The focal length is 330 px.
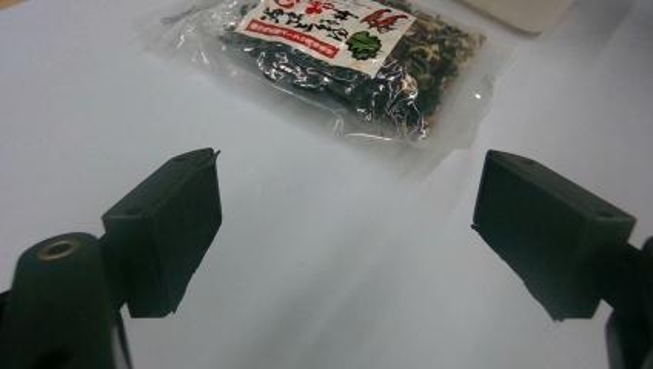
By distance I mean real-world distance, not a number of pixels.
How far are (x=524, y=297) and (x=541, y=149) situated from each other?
4.79 inches

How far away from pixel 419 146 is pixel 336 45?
0.329ft

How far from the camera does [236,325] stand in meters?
0.167

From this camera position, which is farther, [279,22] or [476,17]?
[476,17]

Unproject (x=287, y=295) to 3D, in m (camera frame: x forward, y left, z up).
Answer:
(0.177, 0.020, -0.060)

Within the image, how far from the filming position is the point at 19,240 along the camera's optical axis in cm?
17.9

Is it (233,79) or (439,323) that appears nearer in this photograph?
(439,323)

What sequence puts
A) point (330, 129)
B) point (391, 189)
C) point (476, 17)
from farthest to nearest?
1. point (476, 17)
2. point (330, 129)
3. point (391, 189)

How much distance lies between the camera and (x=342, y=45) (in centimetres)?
25.0

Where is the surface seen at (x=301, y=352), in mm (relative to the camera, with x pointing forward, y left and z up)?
(163, 12, -83)

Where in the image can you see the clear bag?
[339,59]

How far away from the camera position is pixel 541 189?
0.253 feet

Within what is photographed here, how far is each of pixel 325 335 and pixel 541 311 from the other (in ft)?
0.405

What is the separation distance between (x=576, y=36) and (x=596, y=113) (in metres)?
0.111

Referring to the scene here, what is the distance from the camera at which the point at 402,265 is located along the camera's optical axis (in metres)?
0.193

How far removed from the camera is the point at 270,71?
0.783ft

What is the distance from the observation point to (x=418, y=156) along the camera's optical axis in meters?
0.236

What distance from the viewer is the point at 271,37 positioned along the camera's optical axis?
252 mm
